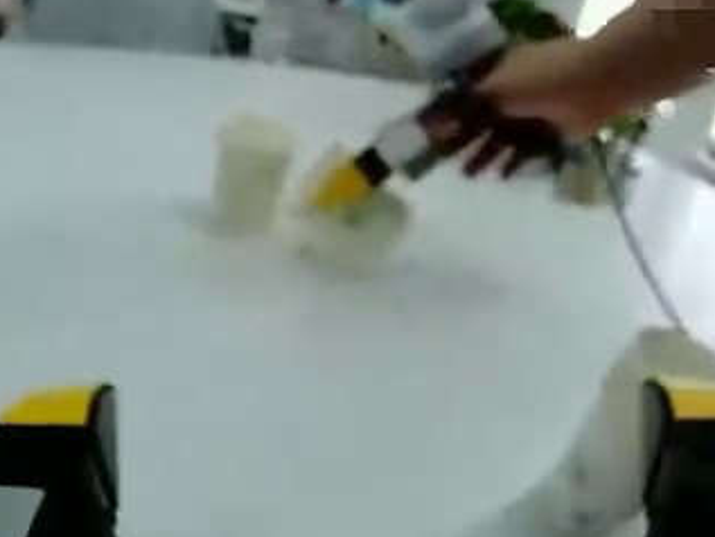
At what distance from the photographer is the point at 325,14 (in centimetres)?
259.3

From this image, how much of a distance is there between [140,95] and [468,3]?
54.7 cm

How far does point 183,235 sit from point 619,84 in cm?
33.2

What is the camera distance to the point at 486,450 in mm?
260

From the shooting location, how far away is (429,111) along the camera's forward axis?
30.4 cm

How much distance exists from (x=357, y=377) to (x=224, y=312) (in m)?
0.10

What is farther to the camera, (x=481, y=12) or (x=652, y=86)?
(x=481, y=12)

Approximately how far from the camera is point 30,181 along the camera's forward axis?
356 millimetres

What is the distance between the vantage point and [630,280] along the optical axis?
0.52 meters

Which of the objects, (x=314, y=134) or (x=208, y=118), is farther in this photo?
(x=314, y=134)

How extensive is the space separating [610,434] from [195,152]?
48.5 cm

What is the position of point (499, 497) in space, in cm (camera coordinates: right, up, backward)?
(7.4, -12.6, -23.1)

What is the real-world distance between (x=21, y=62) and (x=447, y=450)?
2.902 ft

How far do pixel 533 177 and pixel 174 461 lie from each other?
77.6 centimetres

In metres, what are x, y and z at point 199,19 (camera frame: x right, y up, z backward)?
(-0.386, 0.581, -0.992)

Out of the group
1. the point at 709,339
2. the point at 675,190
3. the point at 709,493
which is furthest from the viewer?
the point at 675,190

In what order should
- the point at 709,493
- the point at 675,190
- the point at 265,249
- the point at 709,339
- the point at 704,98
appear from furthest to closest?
the point at 704,98 → the point at 675,190 → the point at 709,339 → the point at 265,249 → the point at 709,493

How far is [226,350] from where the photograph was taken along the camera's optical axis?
278mm

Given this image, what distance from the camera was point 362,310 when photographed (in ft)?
1.15

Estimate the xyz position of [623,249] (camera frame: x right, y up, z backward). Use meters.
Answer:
(0.373, 0.014, -0.604)

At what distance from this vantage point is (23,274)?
0.27 m

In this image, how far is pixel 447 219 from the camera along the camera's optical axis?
1.754 ft

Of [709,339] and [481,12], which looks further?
[709,339]
